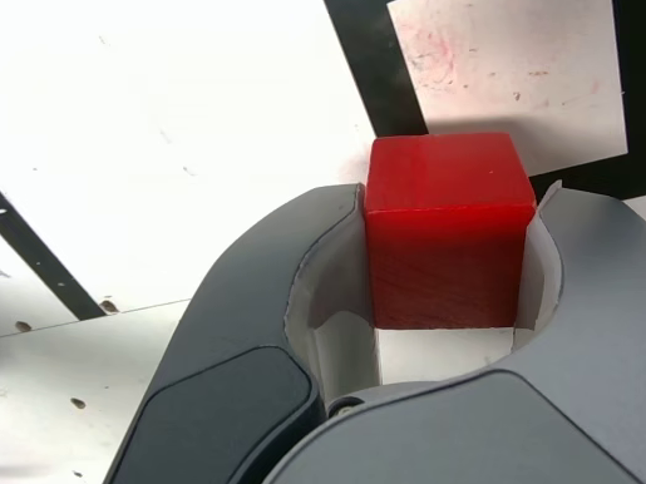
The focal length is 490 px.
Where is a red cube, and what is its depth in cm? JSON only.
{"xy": [450, 202], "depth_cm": 11.3}
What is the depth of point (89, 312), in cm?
25.3
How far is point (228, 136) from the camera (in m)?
0.182
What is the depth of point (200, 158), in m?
0.190
